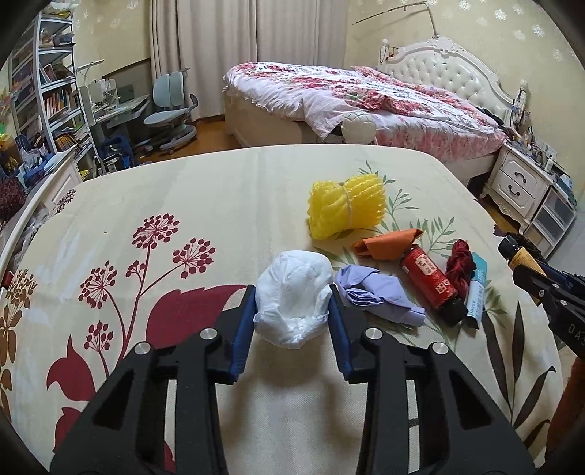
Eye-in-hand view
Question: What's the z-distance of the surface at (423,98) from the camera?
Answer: 106.4 cm.

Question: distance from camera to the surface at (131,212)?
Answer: 22.4 cm.

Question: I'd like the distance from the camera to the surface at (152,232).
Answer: 20.0 cm.

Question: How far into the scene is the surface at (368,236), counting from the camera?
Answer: 19.8 cm.

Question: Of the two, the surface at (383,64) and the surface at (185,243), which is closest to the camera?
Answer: The surface at (185,243).

